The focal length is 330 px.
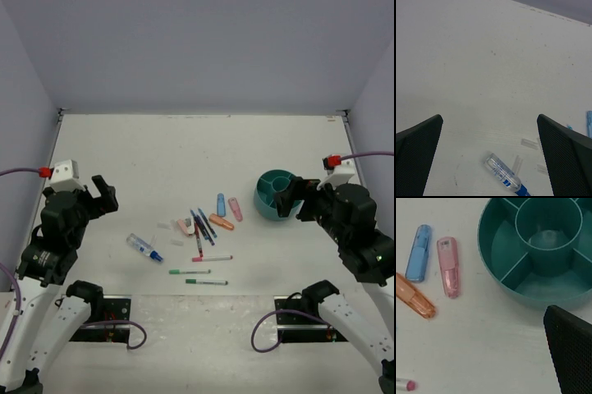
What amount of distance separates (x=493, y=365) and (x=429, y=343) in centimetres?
8.8

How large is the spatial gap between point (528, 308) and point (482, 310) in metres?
0.058

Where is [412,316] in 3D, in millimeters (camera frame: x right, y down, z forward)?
(-112, 28, 443)

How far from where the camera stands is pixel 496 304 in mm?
428

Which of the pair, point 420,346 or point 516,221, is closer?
point 516,221

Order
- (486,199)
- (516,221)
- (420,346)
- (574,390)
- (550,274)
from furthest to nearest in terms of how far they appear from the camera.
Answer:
(486,199) → (420,346) → (550,274) → (516,221) → (574,390)

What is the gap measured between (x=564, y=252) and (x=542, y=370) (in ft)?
0.498

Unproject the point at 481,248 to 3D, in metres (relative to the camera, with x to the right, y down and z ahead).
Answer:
(-0.014, -0.051, 0.351)

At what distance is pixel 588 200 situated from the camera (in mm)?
371

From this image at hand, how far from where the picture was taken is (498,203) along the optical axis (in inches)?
14.69

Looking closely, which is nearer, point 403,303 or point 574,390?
point 574,390

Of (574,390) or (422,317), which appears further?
(422,317)

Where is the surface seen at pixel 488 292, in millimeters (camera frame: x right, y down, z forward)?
(-8, -5, 433)

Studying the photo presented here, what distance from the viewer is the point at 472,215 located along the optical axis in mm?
461

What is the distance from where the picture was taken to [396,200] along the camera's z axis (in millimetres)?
488

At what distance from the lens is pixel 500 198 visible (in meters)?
0.363

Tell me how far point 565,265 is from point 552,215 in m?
0.058

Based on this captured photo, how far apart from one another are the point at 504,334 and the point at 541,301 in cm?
10.7

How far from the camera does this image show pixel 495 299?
0.430 m

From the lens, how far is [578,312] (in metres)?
0.409

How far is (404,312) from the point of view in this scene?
0.446m

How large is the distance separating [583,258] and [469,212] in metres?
0.198

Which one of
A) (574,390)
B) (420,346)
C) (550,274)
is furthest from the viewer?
(420,346)
